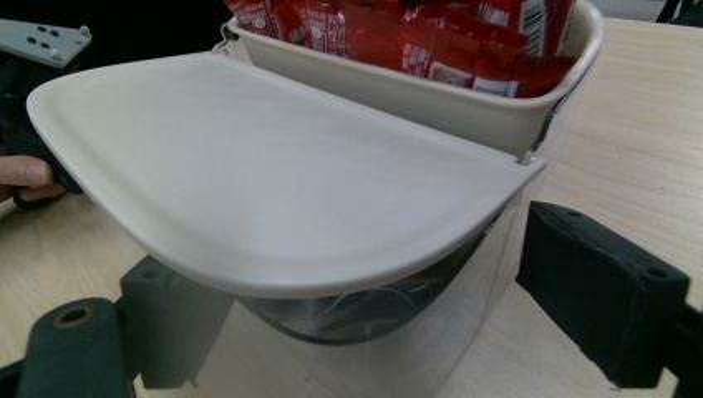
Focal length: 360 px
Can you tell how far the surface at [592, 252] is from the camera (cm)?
7.3 cm.
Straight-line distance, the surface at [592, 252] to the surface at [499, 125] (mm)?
45 mm.
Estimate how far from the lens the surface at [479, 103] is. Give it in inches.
4.1 in.
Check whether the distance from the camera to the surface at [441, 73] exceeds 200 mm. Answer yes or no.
No.
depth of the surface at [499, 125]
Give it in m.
0.104 m.
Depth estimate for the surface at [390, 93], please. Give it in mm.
110 mm.
